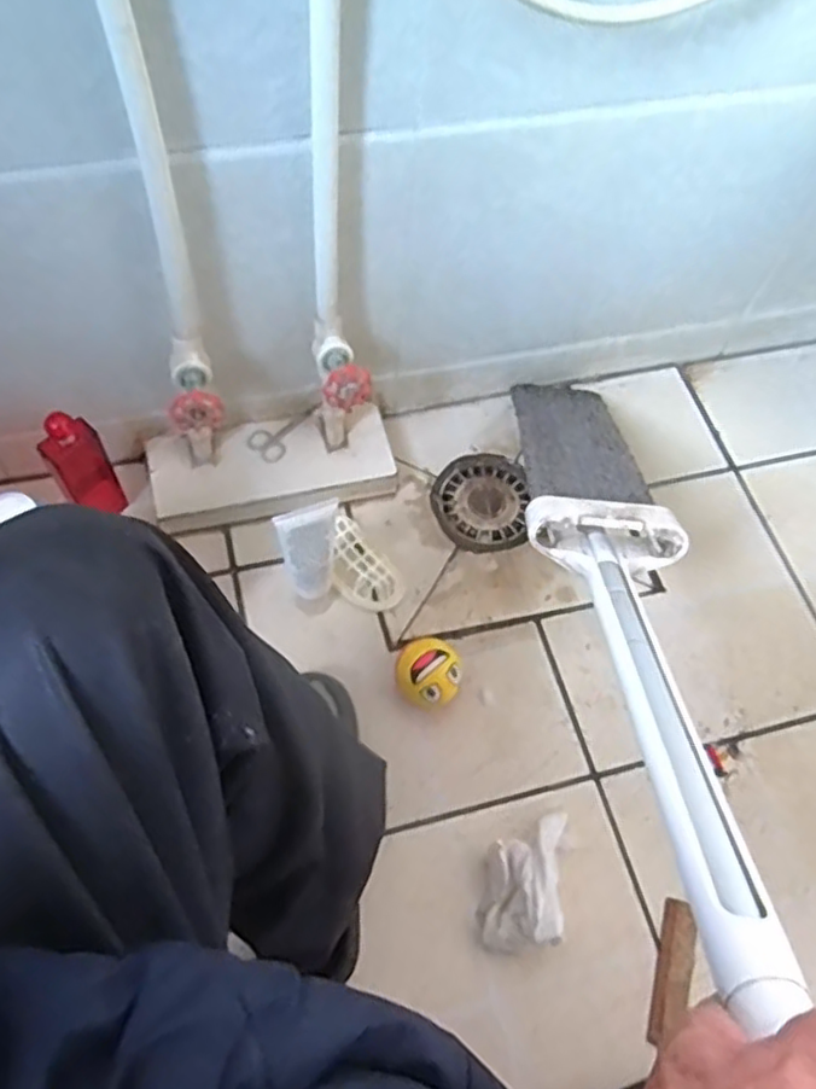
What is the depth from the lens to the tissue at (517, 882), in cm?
69.9
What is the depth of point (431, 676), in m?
0.75
